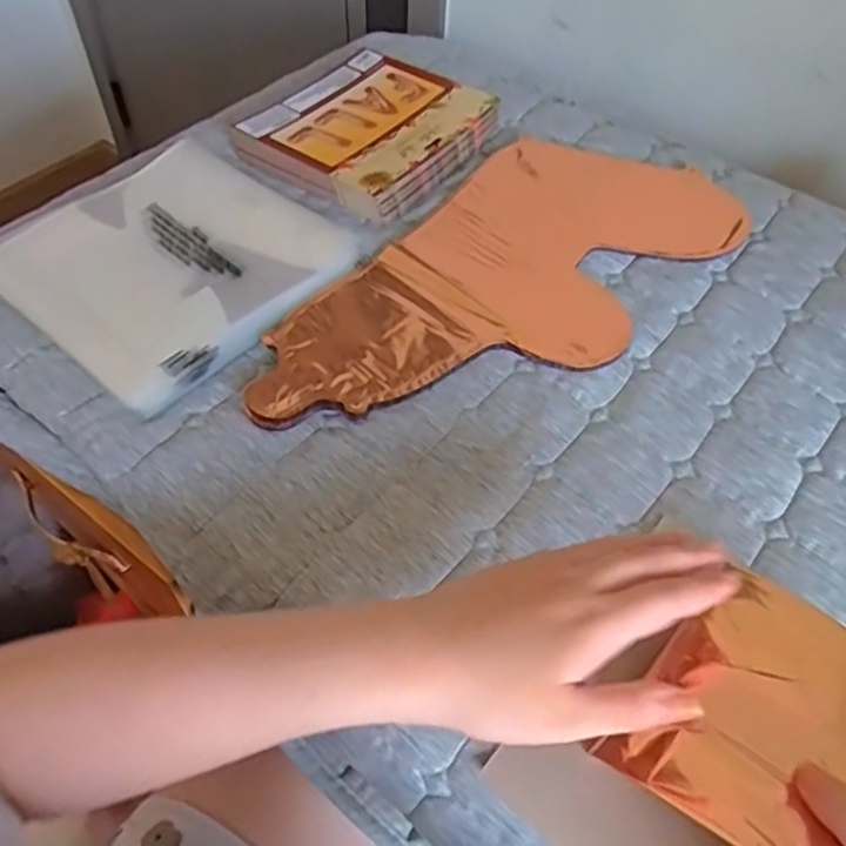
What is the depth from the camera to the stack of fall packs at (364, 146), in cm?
67.4
